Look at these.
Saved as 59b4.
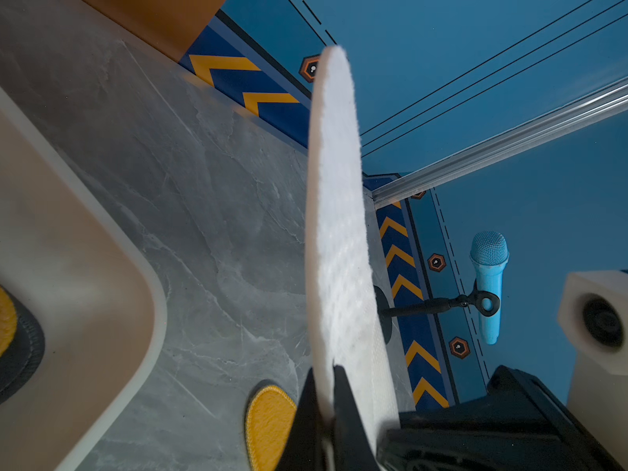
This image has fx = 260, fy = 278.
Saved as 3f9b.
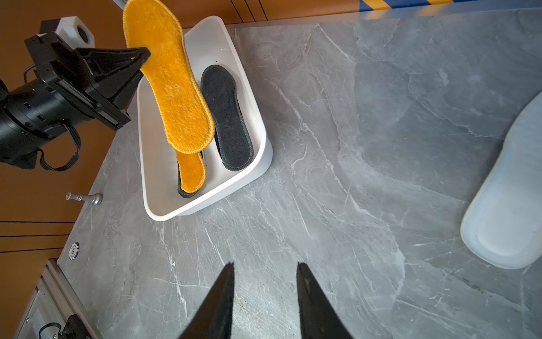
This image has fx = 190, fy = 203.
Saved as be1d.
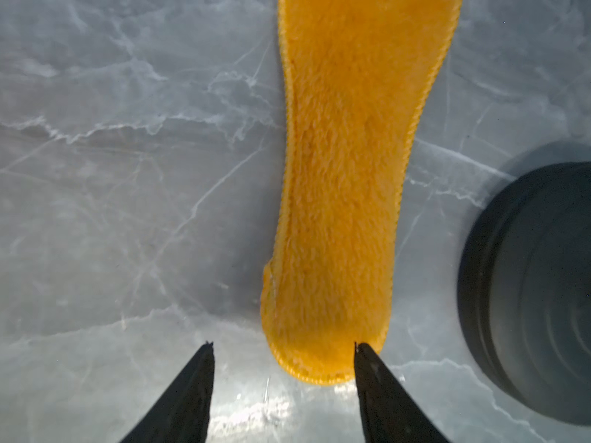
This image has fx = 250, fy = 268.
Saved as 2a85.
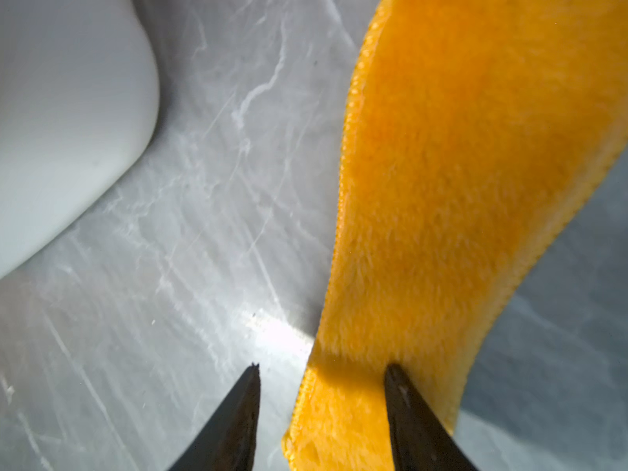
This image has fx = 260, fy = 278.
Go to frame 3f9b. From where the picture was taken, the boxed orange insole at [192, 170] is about 36.1 cm away.
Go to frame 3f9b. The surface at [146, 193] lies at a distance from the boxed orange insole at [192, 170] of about 8.6 cm.
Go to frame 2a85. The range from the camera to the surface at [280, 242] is 11.5 cm.
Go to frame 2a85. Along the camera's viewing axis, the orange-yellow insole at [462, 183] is 8.3 cm out.
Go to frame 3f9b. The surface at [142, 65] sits 25.8 cm from the camera.
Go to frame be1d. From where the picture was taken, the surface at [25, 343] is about 10.7 cm away.
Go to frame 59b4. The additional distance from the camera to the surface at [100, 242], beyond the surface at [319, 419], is 10.1 cm.
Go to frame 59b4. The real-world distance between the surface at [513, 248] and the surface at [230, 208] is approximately 61.3 cm.
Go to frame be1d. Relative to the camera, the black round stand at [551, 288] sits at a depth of 11.6 cm.
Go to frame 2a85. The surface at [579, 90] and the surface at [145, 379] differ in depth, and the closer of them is the surface at [579, 90].
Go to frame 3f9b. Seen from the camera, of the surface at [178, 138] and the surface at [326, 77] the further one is the surface at [326, 77].
